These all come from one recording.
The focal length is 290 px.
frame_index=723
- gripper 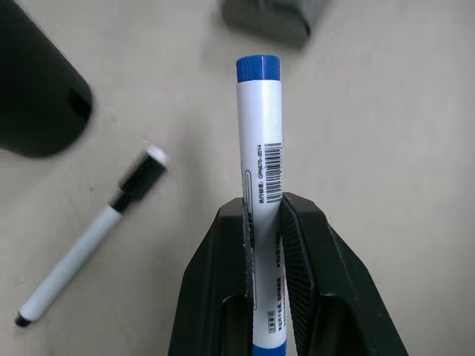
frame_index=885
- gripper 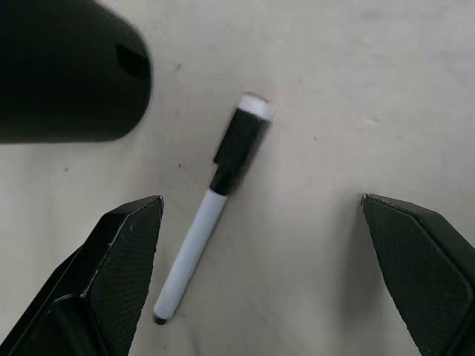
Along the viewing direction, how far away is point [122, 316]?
Roughly 6.8 cm
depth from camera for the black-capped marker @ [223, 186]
Roughly 11.8 cm
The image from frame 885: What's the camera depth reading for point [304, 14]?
Roughly 10.5 cm
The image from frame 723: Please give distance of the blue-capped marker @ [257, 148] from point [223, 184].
Roughly 7.4 cm
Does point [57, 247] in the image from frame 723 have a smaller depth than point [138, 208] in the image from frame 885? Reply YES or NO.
NO
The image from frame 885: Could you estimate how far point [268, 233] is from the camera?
Roughly 11.6 cm
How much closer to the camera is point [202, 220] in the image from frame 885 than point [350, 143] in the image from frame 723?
3.4 cm
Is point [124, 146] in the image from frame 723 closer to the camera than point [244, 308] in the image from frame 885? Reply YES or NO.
NO
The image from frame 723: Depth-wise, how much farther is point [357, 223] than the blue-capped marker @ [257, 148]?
Roughly 5.9 cm
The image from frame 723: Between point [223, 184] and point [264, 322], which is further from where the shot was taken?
Point [223, 184]
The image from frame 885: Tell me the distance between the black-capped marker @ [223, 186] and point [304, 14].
Roughly 7.1 cm
